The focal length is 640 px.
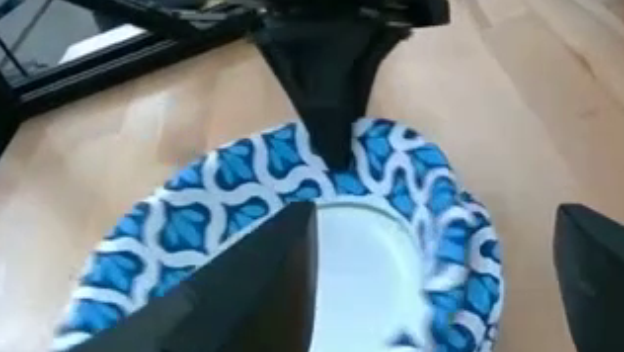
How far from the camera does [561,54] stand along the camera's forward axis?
439 mm

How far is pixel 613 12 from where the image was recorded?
45.4 centimetres

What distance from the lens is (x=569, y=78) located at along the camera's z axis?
412mm

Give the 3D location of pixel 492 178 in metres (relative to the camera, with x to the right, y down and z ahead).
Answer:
(0.107, 0.002, 0.367)

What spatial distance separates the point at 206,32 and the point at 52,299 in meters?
0.34

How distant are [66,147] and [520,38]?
1.411 feet

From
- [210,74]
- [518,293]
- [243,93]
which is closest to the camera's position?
[518,293]

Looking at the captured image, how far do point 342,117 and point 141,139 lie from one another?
31.0cm

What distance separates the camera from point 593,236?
88 mm

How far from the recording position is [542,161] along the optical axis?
1.189 feet

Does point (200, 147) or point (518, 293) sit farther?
point (200, 147)

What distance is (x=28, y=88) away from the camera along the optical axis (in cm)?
74.3

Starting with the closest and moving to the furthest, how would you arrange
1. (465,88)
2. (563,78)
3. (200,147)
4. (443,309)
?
(443,309), (563,78), (465,88), (200,147)

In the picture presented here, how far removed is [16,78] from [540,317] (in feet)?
2.16

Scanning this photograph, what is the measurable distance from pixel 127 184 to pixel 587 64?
0.36m

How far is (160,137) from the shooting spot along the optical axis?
1.880 feet

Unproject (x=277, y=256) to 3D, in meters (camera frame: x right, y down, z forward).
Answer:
(-0.004, 0.010, 0.085)

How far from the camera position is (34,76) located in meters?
0.76

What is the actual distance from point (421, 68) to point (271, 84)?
5.77 inches

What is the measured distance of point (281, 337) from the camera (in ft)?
0.28

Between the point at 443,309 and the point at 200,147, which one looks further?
the point at 200,147

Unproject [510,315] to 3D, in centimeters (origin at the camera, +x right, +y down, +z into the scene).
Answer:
(9.2, 6.4, 29.1)
